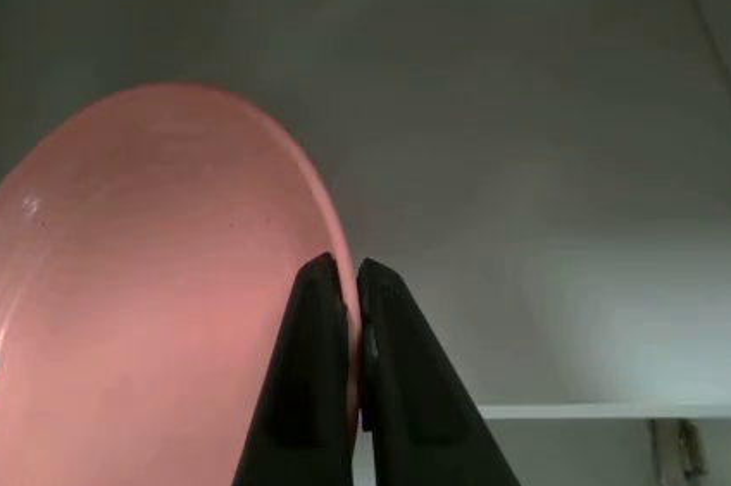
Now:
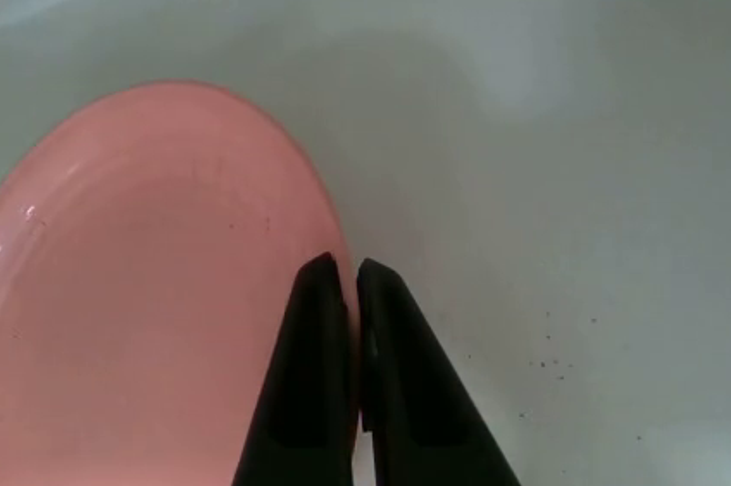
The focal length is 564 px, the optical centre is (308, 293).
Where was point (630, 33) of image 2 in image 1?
[564, 29]
